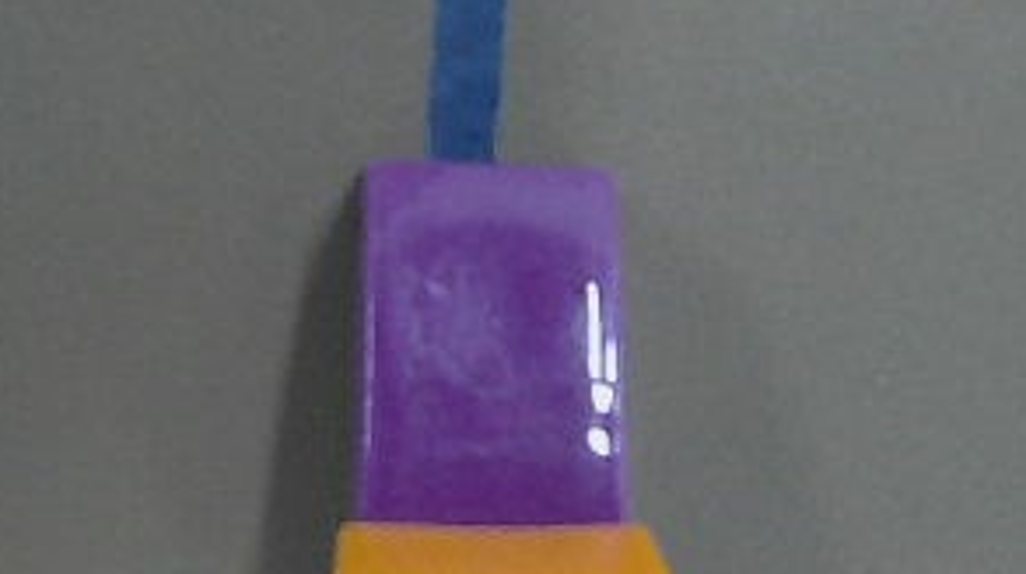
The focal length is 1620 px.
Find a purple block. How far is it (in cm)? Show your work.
Location: (488, 264)
Edge pixels: (362, 343), (621, 343)
Size in the image = 621 - 362 = 259 px
True size ≈ 3.1 cm
Distance = focal length × true size / size in the image = 1620 × 3.1 / 259 = 19.4 cm
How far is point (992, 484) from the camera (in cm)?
22.1
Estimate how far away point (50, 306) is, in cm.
21.9
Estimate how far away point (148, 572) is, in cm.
21.8
